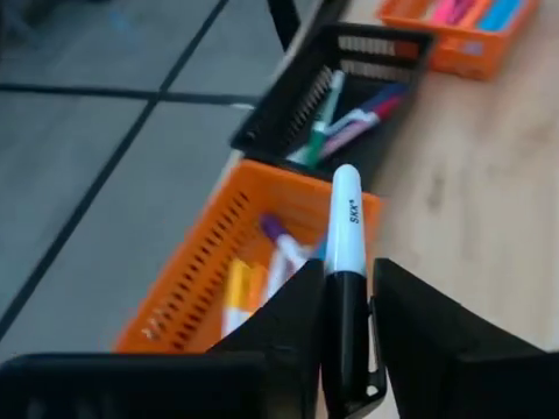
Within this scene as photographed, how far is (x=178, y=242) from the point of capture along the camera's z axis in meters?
1.460

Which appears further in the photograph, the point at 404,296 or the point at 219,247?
the point at 219,247

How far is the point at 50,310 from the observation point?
1.501 metres

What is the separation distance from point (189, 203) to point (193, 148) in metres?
0.295

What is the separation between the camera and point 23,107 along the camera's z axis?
8.012 ft

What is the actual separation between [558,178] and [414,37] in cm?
15.4

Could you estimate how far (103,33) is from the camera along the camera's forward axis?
2667 millimetres

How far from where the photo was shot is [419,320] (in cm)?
6.8

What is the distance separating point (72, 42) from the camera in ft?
8.985

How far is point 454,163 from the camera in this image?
28.0 cm

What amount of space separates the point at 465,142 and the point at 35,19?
3824mm

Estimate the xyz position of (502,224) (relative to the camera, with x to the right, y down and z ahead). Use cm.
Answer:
(15.2, 1.0, 24.3)

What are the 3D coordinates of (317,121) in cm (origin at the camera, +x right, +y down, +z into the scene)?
(3.3, -7.6, 32.4)

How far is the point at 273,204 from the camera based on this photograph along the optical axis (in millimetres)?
292

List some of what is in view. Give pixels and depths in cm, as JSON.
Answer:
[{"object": "black-and-white marker", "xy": [345, 227], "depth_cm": 10.5}, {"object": "black bin", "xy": [332, 94], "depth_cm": 34.3}, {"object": "orange bin", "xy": [205, 258], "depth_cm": 27.0}]

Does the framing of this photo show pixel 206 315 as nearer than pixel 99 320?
Yes

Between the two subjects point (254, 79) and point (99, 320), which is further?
point (254, 79)

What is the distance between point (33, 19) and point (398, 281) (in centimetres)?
396.0
